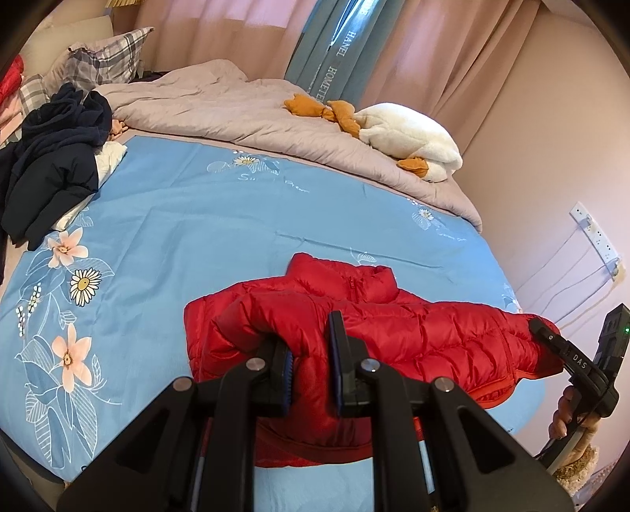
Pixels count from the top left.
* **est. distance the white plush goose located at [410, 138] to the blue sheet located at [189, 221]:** 78.4 centimetres
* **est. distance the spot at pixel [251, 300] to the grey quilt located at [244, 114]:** 74.6 centimetres
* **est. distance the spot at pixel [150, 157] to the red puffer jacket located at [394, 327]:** 63.2 centimetres
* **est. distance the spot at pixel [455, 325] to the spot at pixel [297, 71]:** 139.5 centimetres
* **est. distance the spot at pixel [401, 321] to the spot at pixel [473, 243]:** 83.0 centimetres
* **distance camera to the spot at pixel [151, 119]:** 50.5 centimetres
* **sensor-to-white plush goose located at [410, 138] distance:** 76.7 centimetres
